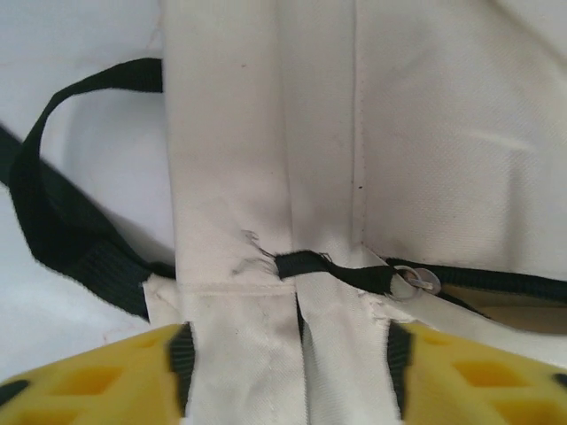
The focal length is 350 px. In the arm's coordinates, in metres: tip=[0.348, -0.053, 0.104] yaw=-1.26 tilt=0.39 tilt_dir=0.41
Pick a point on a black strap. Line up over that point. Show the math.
Black strap: pixel (69, 236)
Spot straight below the gripper: (295, 284)
Offset right in the picture ≈ -0.115 m
Offset up in the picture ≈ 0.020 m
Picture right, in the arm's axes = (cos(yaw), sin(yaw)) = (cos(-1.26), sin(-1.26)) = (0.306, -0.952)
Picture up, in the arm's axes = (-sin(yaw), cos(yaw)) = (0.952, 0.306)
Move = offset right * picture right + offset up * picture up = -0.115 * (0.306, -0.952) + 0.020 * (0.952, 0.306) = (-0.016, 0.116) m
Target = tip + move = (0.348, -0.053) + (-0.016, 0.116) = (0.332, 0.063) m
Distance to move = sqrt((-0.016)^2 + 0.116^2) = 0.117 m
Lined up before moving (within 0.02 m)? 0.117 >= 0.02, so no
